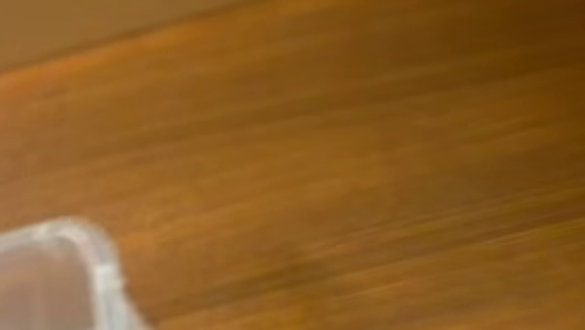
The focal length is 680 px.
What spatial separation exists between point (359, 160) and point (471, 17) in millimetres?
151

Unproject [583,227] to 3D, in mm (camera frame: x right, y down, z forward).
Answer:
(196, 42, 441)

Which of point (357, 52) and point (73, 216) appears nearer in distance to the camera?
point (73, 216)

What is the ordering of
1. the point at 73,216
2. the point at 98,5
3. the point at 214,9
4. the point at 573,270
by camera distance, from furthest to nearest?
the point at 214,9 > the point at 98,5 > the point at 73,216 > the point at 573,270

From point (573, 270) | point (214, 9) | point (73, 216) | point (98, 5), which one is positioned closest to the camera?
point (573, 270)

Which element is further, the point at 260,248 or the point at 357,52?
the point at 357,52

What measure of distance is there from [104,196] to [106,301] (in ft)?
0.609

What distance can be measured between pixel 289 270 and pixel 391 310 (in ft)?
0.238

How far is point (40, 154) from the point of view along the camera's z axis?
0.507 meters

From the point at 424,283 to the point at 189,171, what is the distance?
18.4cm

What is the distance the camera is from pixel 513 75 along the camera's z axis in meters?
0.498

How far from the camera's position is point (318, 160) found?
0.483m

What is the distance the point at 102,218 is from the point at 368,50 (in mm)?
232

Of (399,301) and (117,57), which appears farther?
(117,57)

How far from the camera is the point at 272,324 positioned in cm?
43.3

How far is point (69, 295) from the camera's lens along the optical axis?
377 mm

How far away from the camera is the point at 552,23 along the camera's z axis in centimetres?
51.5

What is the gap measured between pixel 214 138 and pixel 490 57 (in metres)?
0.215

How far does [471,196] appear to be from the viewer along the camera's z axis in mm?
458

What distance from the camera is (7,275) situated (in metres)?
0.344

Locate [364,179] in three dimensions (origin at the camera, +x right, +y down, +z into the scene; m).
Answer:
(0.051, 0.011, 0.472)

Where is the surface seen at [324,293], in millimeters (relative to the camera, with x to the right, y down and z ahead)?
(22, 85, 438)

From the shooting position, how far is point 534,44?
1.668 feet
